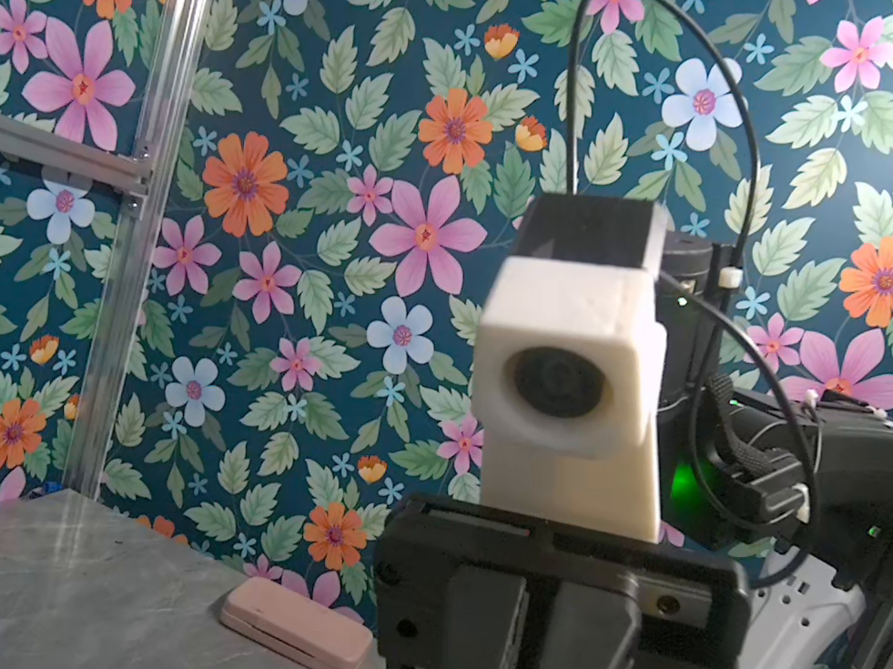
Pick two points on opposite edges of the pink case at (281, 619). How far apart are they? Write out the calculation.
Actual span ≈ 16.4 cm
Edges: (229, 594), (363, 660)
Span in pixels = √((363 - 229)² + (660 - 594)²) = 149 px
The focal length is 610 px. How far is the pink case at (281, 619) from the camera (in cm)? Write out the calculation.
Depth = focal length × actual span / span in pixels = 610 × 16.4 / 149 = 67.1 cm
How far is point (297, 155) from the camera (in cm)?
76.1
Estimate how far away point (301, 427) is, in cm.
81.1
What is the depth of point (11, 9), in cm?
57.6
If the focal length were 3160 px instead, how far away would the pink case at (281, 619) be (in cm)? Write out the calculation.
Depth = focal length × actual span / span in pixels = 3160 × 16.4 / 149 = 347.8 cm
